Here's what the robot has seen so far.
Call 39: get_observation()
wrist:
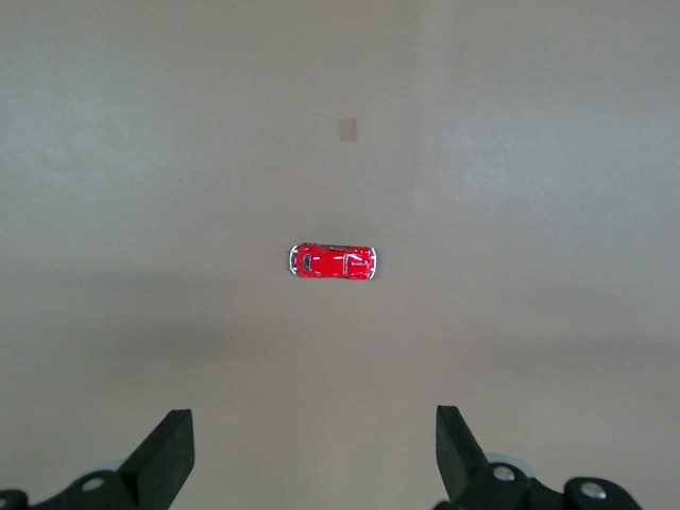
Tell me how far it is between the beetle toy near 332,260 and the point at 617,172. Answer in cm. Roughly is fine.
43
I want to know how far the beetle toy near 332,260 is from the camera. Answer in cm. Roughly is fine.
55
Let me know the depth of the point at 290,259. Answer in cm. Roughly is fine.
57
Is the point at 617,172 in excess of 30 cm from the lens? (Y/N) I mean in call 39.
Y
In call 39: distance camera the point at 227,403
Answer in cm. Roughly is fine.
60
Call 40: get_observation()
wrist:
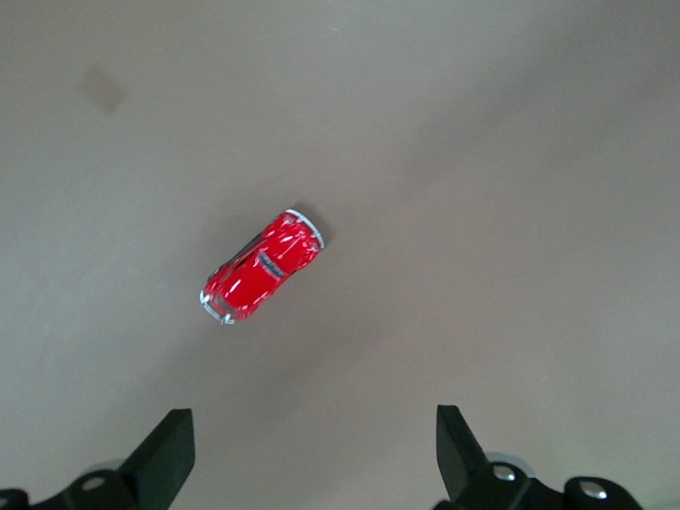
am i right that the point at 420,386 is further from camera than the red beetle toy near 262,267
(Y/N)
Y
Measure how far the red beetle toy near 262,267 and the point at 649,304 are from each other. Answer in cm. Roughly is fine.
37
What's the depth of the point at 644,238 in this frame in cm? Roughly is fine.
38
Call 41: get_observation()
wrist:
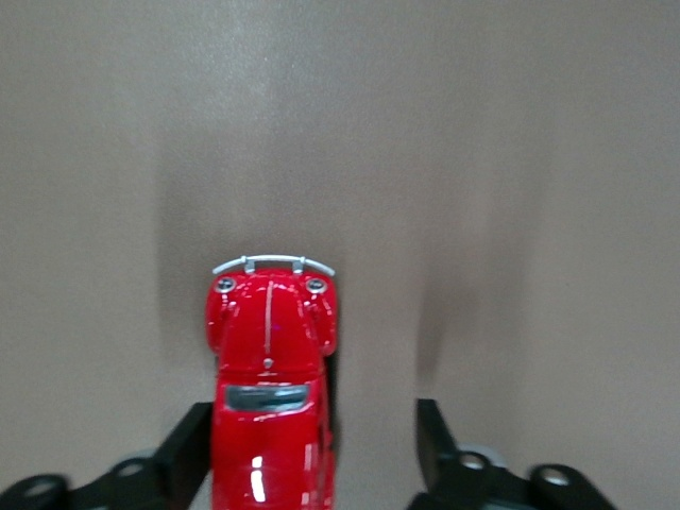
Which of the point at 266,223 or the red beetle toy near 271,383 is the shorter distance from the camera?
red beetle toy near 271,383
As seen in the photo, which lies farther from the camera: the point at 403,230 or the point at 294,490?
point at 403,230
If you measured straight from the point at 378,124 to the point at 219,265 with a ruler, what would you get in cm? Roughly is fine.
8
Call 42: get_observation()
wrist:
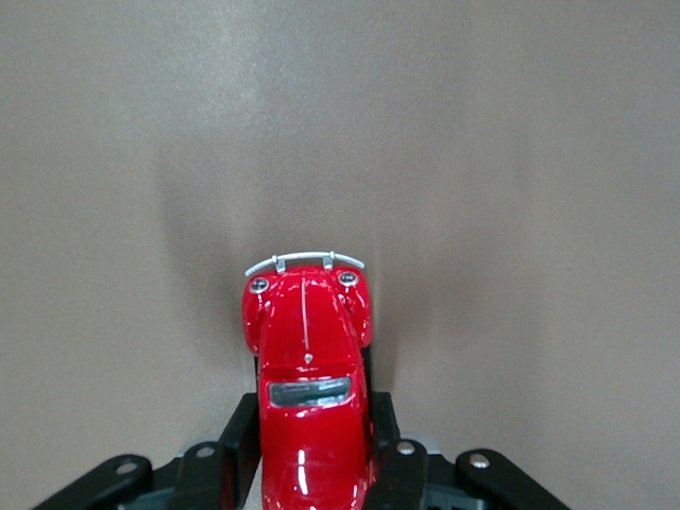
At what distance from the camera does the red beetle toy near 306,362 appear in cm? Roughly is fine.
13
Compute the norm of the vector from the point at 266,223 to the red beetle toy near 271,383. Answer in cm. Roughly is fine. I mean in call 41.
6
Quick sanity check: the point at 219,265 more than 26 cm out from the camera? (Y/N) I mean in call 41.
N
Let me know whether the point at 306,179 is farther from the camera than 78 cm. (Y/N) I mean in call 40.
N
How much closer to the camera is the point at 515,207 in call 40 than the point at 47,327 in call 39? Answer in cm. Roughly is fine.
21
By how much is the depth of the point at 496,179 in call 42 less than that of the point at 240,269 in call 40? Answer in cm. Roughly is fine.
17
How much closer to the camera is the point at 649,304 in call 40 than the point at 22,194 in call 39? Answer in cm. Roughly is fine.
15
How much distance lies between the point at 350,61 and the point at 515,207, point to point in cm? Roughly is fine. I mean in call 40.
19
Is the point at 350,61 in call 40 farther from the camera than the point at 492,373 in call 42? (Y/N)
Y
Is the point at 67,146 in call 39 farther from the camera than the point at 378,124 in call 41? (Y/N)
Y
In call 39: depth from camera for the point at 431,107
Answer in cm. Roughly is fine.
56
